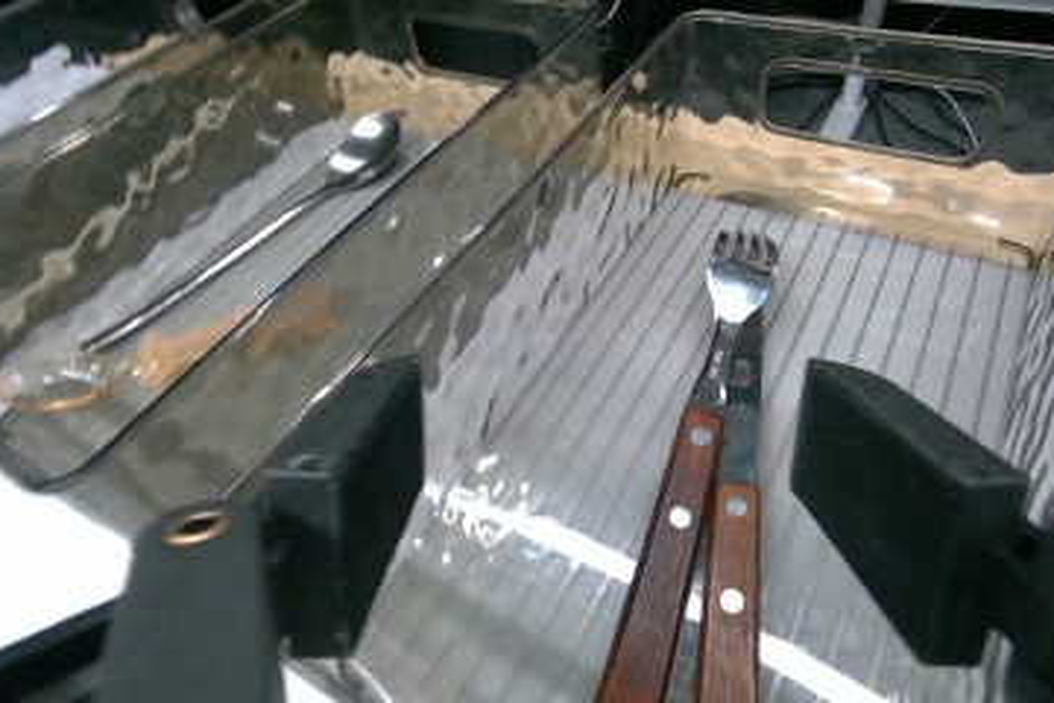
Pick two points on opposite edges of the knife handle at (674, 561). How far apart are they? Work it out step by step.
Actual size ≈ 1.4 cm
Edge pixels: (643, 552), (693, 567)
Size in pixels = sqrt((693 - 643)^2 + (567 - 552)^2) = 52 px
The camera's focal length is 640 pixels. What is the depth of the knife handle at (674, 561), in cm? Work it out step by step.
Depth = focal length * actual size / size in pixels = 640 * 1.4 / 52 = 17.2 cm
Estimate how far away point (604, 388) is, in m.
0.23
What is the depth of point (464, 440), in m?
0.21
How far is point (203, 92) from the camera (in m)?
0.32
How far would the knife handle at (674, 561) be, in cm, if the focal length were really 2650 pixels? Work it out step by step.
Depth = focal length * actual size / size in pixels = 2650 * 1.4 / 52 = 71.3 cm
